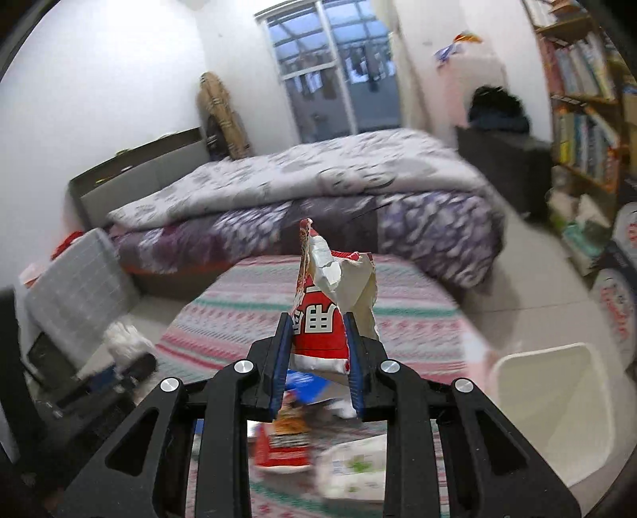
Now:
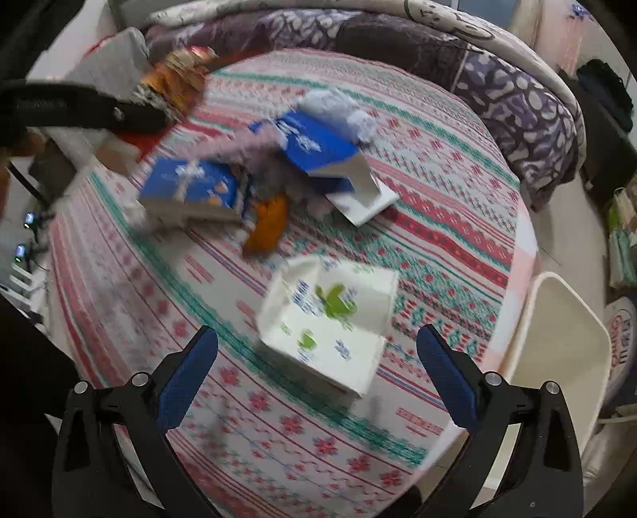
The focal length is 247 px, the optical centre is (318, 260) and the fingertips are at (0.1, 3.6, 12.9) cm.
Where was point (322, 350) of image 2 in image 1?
[362, 489]
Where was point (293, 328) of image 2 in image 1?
[342, 485]
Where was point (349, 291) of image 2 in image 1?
[365, 456]
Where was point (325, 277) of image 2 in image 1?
[348, 454]
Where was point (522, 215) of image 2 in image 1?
[466, 334]
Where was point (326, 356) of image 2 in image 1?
[366, 491]
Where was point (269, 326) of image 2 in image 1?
[327, 489]
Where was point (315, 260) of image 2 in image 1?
[338, 447]
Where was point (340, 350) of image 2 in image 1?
[372, 485]
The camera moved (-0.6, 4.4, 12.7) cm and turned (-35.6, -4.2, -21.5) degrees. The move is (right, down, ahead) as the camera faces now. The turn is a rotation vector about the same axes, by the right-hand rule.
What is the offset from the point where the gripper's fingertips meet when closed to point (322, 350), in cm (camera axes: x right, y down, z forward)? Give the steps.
In image 1: (362, 489)
Lens distortion: too large to triangulate
Estimated depth ~ 13.5 cm
Right of the camera ~ 0.2 cm
Down from the camera ~ 5.2 cm
From the fingertips = (right, down, depth) - fingertips = (0.2, 5.2, 13.5) - (0.1, 3.6, 12.9) = (0.1, 1.6, 0.6) cm
Between the fingers? maybe
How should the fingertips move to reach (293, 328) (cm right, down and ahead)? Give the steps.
In image 1: (342, 485)
Lens distortion: too large to triangulate
Estimated depth ~ 14.6 cm
Right of the camera ~ -1.5 cm
Down from the camera ~ 4.2 cm
From the fingertips = (right, down, depth) - fingertips = (-1.5, 4.2, 14.6) - (0.1, 3.6, 12.9) = (-1.6, 0.6, 1.7) cm
Between the fingers? maybe
